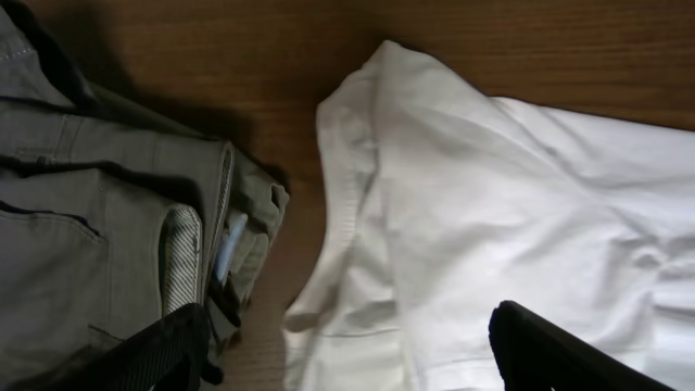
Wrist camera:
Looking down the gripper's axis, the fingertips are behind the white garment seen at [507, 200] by 163 mm.
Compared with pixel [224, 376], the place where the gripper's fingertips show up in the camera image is higher.
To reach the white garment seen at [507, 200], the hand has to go right.
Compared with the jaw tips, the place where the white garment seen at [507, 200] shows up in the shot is higher.
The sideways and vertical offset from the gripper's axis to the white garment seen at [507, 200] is 117 mm right and 46 mm down.
